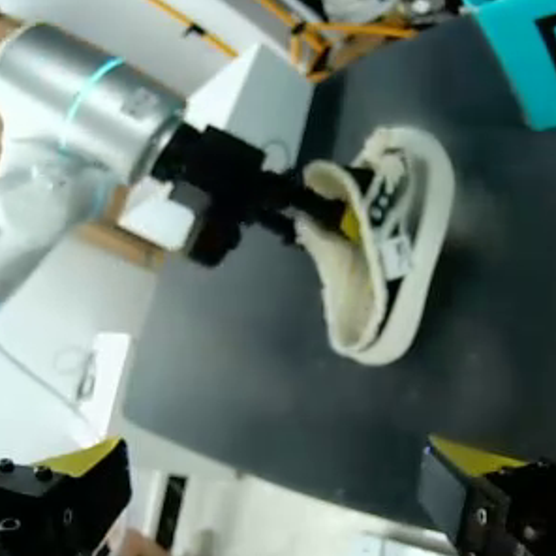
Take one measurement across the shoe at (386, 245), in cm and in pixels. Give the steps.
Actual span ≈ 13.8 cm
Edge pixels: (296, 227), (436, 255)
Span in the image = √((436 − 296)² + (255 − 227)²) = 143 px
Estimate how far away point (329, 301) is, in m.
0.383
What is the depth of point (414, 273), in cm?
35.0
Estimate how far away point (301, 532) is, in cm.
120.7
